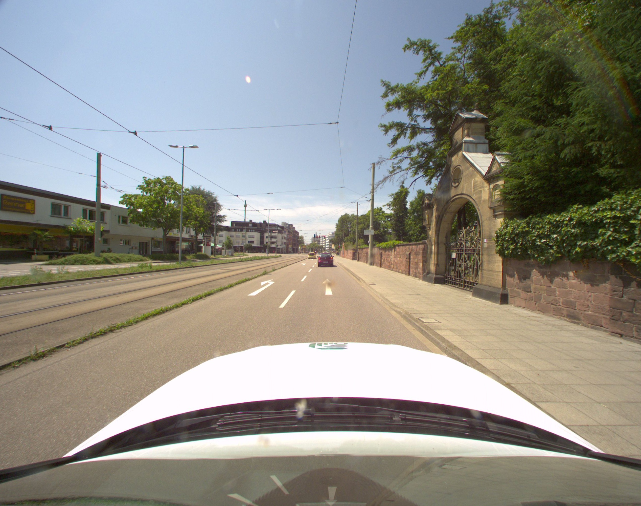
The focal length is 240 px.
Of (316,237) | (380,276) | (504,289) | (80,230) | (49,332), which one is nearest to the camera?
(49,332)

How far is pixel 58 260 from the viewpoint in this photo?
24.7 m

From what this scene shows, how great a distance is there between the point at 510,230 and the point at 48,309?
12.1m

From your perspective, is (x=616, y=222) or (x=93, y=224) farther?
(x=93, y=224)

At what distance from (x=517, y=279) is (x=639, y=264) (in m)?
2.63

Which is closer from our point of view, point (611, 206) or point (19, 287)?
point (611, 206)

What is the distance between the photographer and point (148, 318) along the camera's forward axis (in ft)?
18.6

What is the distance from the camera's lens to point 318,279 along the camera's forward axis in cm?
1302

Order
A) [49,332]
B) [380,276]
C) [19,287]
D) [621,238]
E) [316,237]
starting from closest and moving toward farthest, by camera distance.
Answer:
[621,238] < [49,332] < [19,287] < [380,276] < [316,237]

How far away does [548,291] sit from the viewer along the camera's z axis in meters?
5.37

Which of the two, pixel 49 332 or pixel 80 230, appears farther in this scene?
pixel 80 230

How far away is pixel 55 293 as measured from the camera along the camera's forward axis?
836 centimetres

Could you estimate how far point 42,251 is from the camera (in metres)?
25.0

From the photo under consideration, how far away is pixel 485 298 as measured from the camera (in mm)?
7121

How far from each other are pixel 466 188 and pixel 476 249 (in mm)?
2160

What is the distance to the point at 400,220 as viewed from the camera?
3534cm

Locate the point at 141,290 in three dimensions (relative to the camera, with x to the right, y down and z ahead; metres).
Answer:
(-7.03, 1.48, 9.18)

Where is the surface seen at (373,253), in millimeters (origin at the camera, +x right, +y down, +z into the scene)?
(4998, 207, 24963)

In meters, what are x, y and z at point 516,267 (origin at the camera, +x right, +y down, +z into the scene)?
(5.04, 0.41, 6.30)

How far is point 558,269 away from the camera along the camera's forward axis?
5.20 m

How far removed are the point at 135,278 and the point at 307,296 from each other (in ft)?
33.9

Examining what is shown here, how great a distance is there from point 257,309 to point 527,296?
686 cm

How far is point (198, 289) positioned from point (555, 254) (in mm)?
10942
